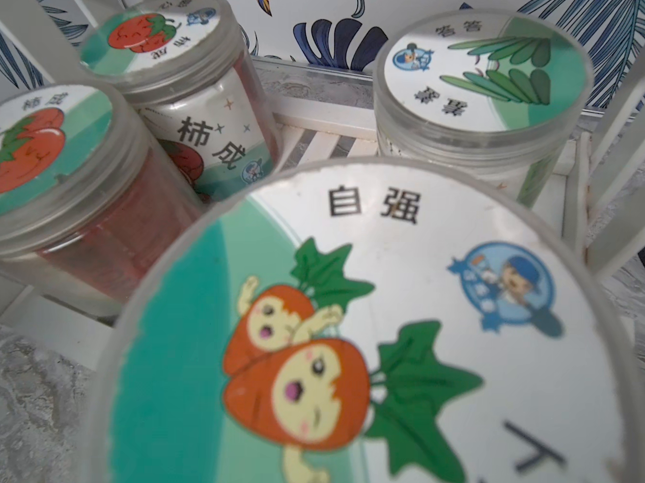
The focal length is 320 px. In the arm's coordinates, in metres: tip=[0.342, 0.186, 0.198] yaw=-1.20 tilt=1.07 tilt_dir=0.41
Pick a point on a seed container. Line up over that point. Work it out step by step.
Seed container: pixel (371, 365)
Going straight down, the gripper lands at: (371, 431)
Gap right in the image ≈ 0.003 m
Gap up in the image ≈ 0.007 m
Image right, in the arm's axes = (cos(yaw), sin(yaw)) = (cos(-1.20), sin(-1.20)) = (0.362, -0.932)
Image up, in the arm's axes = (-sin(yaw), cos(yaw)) = (0.932, 0.362)
Move = gap right × image right + gap up × image up = 0.003 × (0.362, -0.932) + 0.007 × (0.932, 0.362) = (0.008, 0.000) m
New position = tip + move = (0.342, 0.186) + (0.008, 0.000) = (0.350, 0.186) m
Length of the move = √(0.008² + 0.000²) = 0.008 m
Lined up before the move (within 0.02 m)? 0.008 < 0.02, so yes
